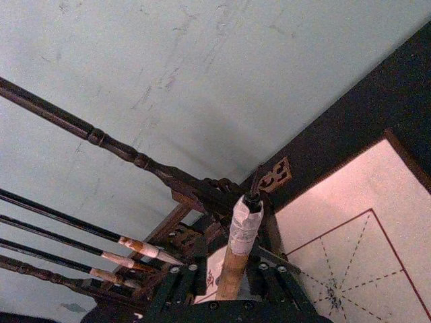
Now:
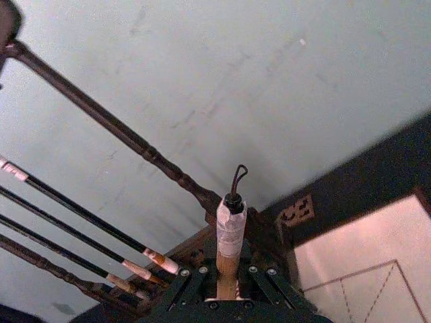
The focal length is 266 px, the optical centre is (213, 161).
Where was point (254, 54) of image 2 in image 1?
[199, 12]
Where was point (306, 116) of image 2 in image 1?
[268, 73]
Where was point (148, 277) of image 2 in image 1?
[131, 265]
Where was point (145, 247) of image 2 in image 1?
[120, 236]
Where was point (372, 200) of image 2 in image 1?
[345, 151]
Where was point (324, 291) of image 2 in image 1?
[306, 250]
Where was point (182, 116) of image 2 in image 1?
[140, 94]
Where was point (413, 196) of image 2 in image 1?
[385, 140]
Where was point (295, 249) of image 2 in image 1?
[276, 214]
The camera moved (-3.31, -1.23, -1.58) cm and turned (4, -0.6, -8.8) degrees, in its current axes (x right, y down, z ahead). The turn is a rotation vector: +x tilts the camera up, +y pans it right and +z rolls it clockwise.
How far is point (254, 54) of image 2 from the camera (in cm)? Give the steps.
In image 1: (199, 12)
Lens distortion: small
With the camera's turn undone = (199, 12) rotated by (-4, 0.6, 8.8) degrees = (223, 35)
Parallax in x = 223 - 254 = -31 px
Pixels from centre = 223 - 213 = 10 px
Depth = (focal length * move right - pixels from centre * move ahead) / parallax = (266 * (-3.31) - 10 * (-1.58)) / (-31) = (-880.46 - (-15.8)) / (-31) = -864.66 / (-31) = 27.9 cm
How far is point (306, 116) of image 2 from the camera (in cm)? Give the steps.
In image 1: (268, 73)
Lens distortion: small
With the camera's turn undone = (268, 73) rotated by (-4, 0.6, 8.8) degrees = (281, 102)
Parallax in x = 281 - 306 = -25 px
Pixels from centre = 281 - 213 = 68 px
Depth = (focal length * move right - pixels from centre * move ahead) / parallax = (266 * (-3.31) - 68 * (-1.58)) / (-25) = (-880.46 - (-107.44)) / (-25) = -773.02 / (-25) = 30.9 cm
